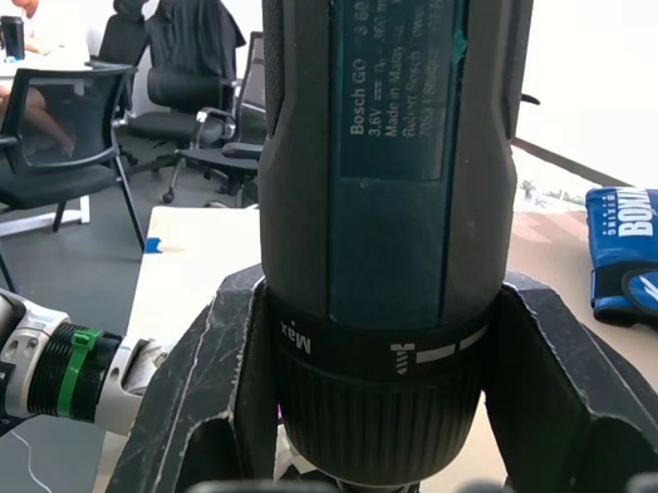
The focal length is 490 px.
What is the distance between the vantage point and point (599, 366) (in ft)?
0.20

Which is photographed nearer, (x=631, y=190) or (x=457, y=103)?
(x=457, y=103)

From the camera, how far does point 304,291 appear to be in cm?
7.0

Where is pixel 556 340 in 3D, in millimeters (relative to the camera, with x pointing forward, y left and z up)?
(65, -30, -12)

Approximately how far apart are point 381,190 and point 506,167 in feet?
0.06

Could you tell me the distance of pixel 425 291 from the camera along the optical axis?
6.6 centimetres

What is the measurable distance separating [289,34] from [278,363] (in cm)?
5.1

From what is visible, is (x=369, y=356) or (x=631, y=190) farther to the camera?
(x=631, y=190)

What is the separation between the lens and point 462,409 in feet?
0.27

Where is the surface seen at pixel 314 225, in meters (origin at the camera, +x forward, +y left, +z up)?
(0.066, 0.002, 0.003)

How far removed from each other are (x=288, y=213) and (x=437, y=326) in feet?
0.09

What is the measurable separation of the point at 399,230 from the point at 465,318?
0.058ft

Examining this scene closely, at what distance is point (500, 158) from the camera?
6.3cm

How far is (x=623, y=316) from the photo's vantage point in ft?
1.85

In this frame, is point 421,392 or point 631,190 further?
point 631,190

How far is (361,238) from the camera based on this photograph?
64 mm

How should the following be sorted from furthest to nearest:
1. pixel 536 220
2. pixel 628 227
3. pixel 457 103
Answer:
pixel 536 220, pixel 628 227, pixel 457 103

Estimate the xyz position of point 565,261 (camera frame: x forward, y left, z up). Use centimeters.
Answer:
(71.1, -34.8, -2.2)

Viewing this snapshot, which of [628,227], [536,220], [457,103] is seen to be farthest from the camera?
[536,220]

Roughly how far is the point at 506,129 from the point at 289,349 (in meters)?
0.04

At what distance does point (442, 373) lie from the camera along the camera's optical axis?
0.07 meters

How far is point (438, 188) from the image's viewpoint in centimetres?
6.2

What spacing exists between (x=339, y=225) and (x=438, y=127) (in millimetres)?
18
